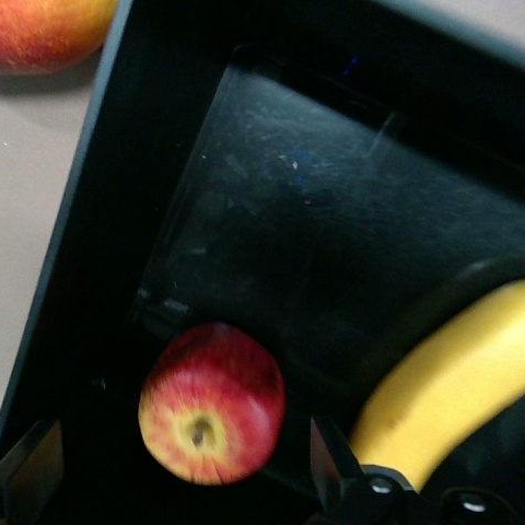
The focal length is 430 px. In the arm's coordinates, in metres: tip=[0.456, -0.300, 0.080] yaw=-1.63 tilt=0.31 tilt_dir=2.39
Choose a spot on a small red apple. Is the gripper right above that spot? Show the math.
Small red apple: at (213, 391)
Where the gripper would land: (203, 389)
Error right in the image ≈ 0.004 m
Error up in the image ≈ -0.001 m
Image right, in the arm's axes = (cos(yaw), sin(yaw)) = (cos(-1.63), sin(-1.63)) = (-0.059, -0.998)
Image up, in the arm's axes = (-sin(yaw), cos(yaw)) = (0.998, -0.059)
Move = error right × image right + error up × image up = 0.004 × (-0.059, -0.998) + (-0.001) × (0.998, -0.059) = (-0.001, -0.004) m
Goal = tip + move = (0.456, -0.300) + (-0.001, -0.004) = (0.455, -0.304) m
Length of the move = √((-0.001)² + (-0.004)²) = 0.004 m
Lined up (within 0.02 m)? 0.004 < 0.02, so yes
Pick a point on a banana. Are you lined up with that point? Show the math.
Banana: at (500, 349)
Where the gripper would land: (203, 389)
Error right in the image ≈ 0.129 m
Error up in the image ≈ 0.015 m
Image right, in the arm's axes = (cos(yaw), sin(yaw)) = (cos(-1.63), sin(-1.63)) = (-0.059, -0.998)
Image up, in the arm's axes = (-sin(yaw), cos(yaw)) = (0.998, -0.059)
Move = error right × image right + error up × image up = 0.129 × (-0.059, -0.998) + 0.015 × (0.998, -0.059) = (0.007, -0.130) m
Goal = tip + move = (0.456, -0.300) + (0.007, -0.130) = (0.463, -0.430) m
Length of the move = √(0.007² + (-0.130)²) = 0.130 m
Lined up (within 0.02 m)? 0.130 ≥ 0.02, so no
